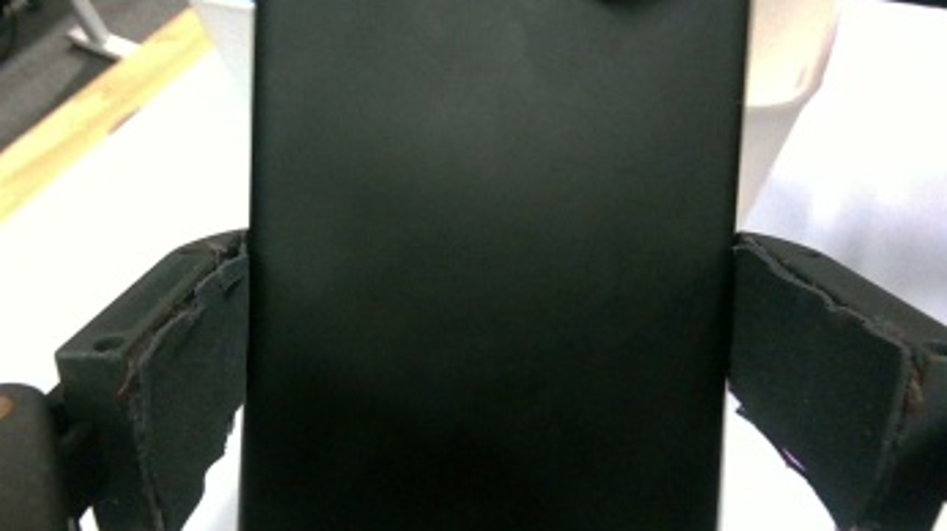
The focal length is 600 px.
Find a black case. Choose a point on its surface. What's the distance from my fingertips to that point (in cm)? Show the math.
Where the fingertips would meet: pixel (483, 286), depth: about 11.4 cm
Black case: pixel (494, 149), depth: about 9.0 cm
Ahead = object depth - fingertip depth = 9.0 - 11.4 = -2.4 cm
Right of the fingertips: about 0.0 cm
Down from the fingertips: about -2.2 cm
Total distance = sqrt(ahead^2 + right^2 + down^2) = sqrt((-2.4)^2 + 0.0^2 + (-2.2)^2) = 3.3 cm
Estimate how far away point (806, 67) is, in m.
0.212
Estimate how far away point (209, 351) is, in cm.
8.1
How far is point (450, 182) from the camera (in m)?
0.090
